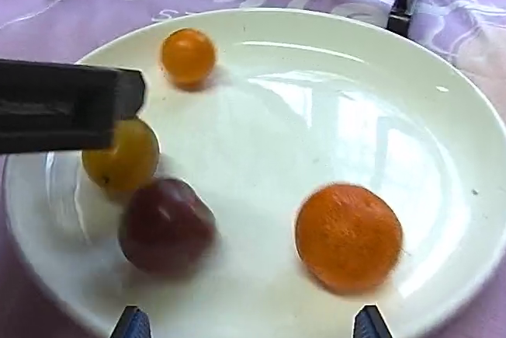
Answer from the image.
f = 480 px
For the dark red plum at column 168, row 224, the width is 38 millimeters.
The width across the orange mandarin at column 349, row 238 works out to 45 millimeters.
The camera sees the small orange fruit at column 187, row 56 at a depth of 273 millimeters.
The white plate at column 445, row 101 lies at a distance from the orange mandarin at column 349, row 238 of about 133 millimeters.
